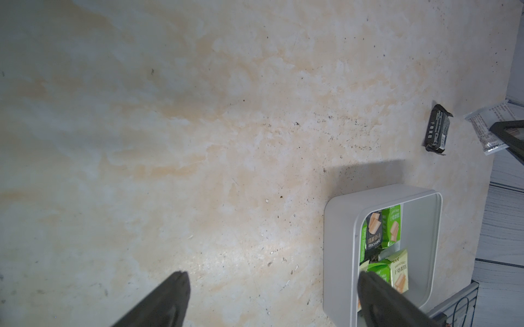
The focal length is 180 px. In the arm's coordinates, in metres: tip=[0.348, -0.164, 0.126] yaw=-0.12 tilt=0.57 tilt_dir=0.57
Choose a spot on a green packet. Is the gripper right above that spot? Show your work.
Green packet: pixel (392, 216)
Spot straight below the gripper: (217, 206)
Offset right in the image ≈ 0.267 m
Offset up in the image ≈ -0.045 m
Image right, in the arm's axes = (cos(yaw), sin(yaw)) = (cos(-0.12), sin(-0.12)) = (0.993, -0.120)
Image up, in the arm's axes = (-sin(yaw), cos(yaw)) = (0.120, 0.993)
Move = offset right × image right + offset up × image up = 0.267 × (0.993, -0.120) + (-0.045) × (0.120, 0.993) = (0.260, -0.077) m
Goal = tip + move = (0.348, -0.164) + (0.260, -0.077) = (0.608, -0.241) m
Length of the move = √(0.260² + (-0.077)²) = 0.271 m
Lined up (within 0.02 m)? 0.271 ≥ 0.02, so no
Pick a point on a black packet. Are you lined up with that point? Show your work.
Black packet: pixel (439, 117)
Spot straight below the gripper: (217, 206)
Offset right in the image ≈ 0.394 m
Offset up in the image ≈ 0.106 m
Image right, in the arm's axes = (cos(yaw), sin(yaw)) = (cos(-0.12), sin(-0.12)) = (0.993, -0.120)
Image up, in the arm's axes = (-sin(yaw), cos(yaw)) = (0.120, 0.993)
Move = offset right × image right + offset up × image up = 0.394 × (0.993, -0.120) + 0.106 × (0.120, 0.993) = (0.404, 0.058) m
Goal = tip + move = (0.348, -0.164) + (0.404, 0.058) = (0.752, -0.106) m
Length of the move = √(0.404² + 0.058²) = 0.408 m
Lined up (within 0.02 m)? 0.408 ≥ 0.02, so no
